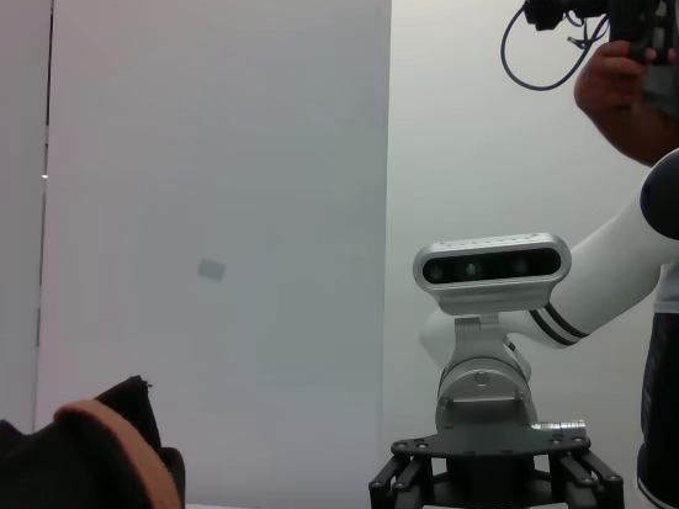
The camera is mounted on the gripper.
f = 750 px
what's the real distance the point at (88, 152) to the point at (192, 420)
(a) 65.2 cm
(b) 33.2 cm
-> b
Let me check the distance from the point at (425, 367) to the point at (327, 372).
(a) 81.1 cm
(b) 152.6 cm
-> a
What's the depth of the point at (425, 367) in this frame?
(a) 163.9 cm
(b) 291.9 cm
-> a
Calculate the distance from the point at (120, 223) to the point at (139, 211).
(a) 2.7 cm
(b) 25.8 cm
(c) 5.7 cm
(d) 12.1 cm
-> a
Let me know the depth of the point at (78, 311).
(a) 154.7 cm
(b) 86.0 cm
(c) 47.8 cm
(d) 278.0 cm
-> b
camera to the point at (139, 211) distance pls
(a) 242.3 cm
(b) 171.9 cm
(c) 122.0 cm
(d) 86.6 cm
-> d
Find the depth of the point at (192, 420).
(a) 85.9 cm
(b) 187.2 cm
(c) 126.8 cm
-> a
Give me the depth of the point at (120, 223).
(a) 86.5 cm
(b) 26.4 cm
(c) 156.5 cm
(d) 47.8 cm
-> a
